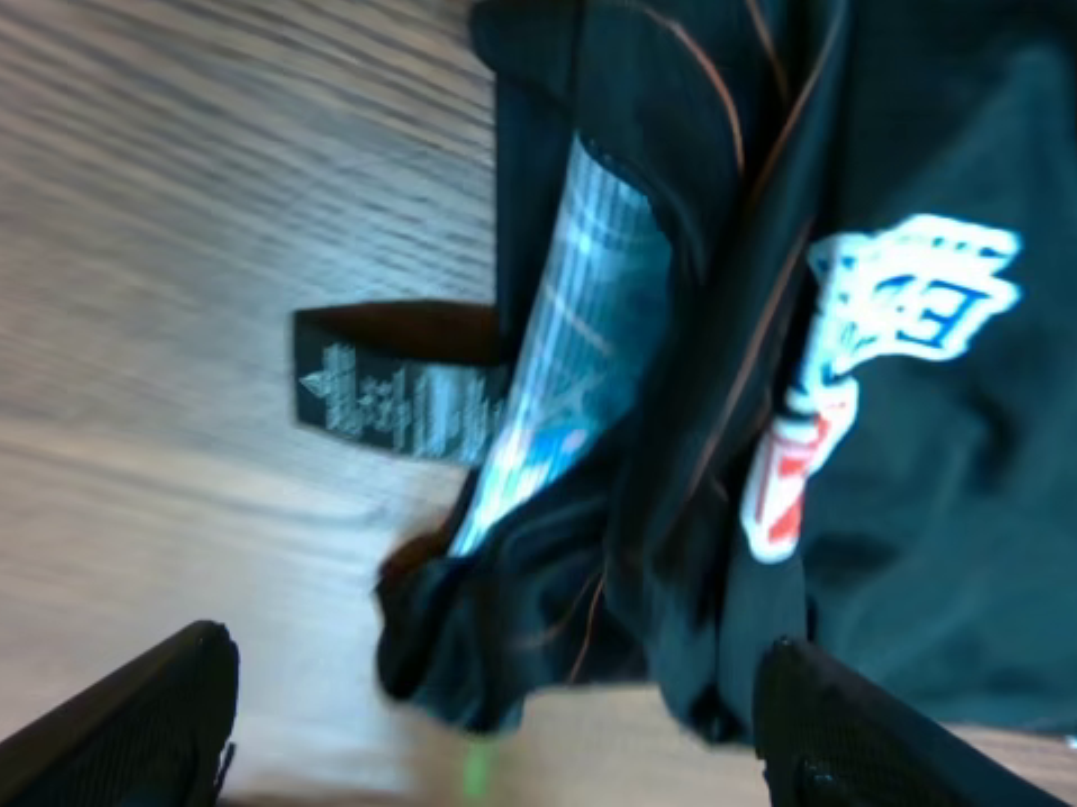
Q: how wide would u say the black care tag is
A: About 1.8 inches.
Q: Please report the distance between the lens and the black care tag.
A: About 5.9 inches.
